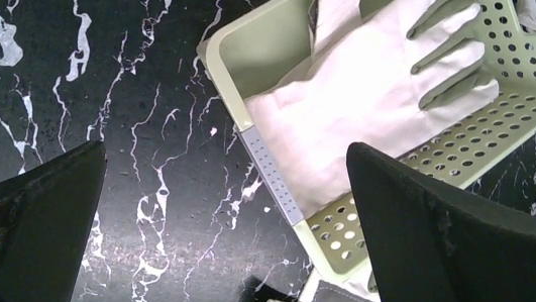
> To find the white glove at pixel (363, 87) in a copy of this photo flipped top-to-bottom, should you look on the right or left?
right
> Should a hand pushing the white glove toward the gripper rest on its right side, camera's view?
yes
